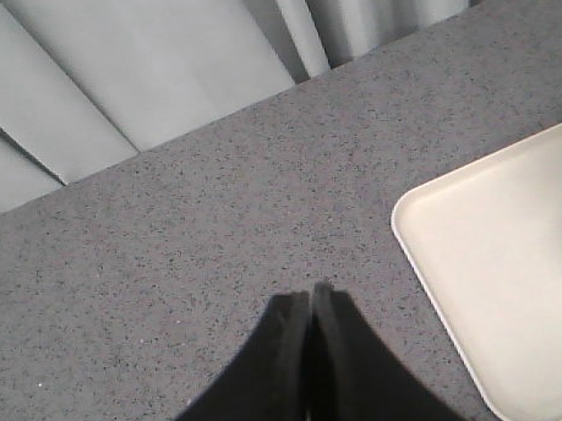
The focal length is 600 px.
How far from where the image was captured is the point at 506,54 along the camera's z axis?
1.959ft

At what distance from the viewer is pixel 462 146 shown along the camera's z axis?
54.8cm

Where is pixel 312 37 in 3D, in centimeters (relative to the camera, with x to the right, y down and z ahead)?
(3.4, -18.6, 64.0)

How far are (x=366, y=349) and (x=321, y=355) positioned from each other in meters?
0.013

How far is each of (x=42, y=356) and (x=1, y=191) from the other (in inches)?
7.89

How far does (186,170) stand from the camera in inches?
25.21

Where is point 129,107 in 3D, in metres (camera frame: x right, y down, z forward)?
(-0.160, -0.110, 0.642)

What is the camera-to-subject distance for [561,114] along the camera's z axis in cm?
53.4

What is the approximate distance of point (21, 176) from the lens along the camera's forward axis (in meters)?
0.655

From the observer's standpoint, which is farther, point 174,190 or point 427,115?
point 174,190

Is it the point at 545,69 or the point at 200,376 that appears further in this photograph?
the point at 545,69

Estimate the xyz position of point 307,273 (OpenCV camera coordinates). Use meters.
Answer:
(0.024, 0.055, 0.523)

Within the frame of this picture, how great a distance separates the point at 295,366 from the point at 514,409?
0.371 meters

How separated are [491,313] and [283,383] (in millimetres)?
403

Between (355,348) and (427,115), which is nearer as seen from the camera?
(355,348)

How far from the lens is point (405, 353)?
45.8 cm

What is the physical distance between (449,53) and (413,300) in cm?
28.7

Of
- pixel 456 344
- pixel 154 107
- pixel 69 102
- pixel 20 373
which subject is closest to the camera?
pixel 456 344

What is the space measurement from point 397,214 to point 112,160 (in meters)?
0.334

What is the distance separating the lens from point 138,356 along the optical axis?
1.731 feet

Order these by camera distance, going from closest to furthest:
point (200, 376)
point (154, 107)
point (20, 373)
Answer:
point (200, 376)
point (20, 373)
point (154, 107)

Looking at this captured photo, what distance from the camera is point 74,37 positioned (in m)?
0.573

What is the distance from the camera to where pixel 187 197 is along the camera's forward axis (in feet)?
2.024
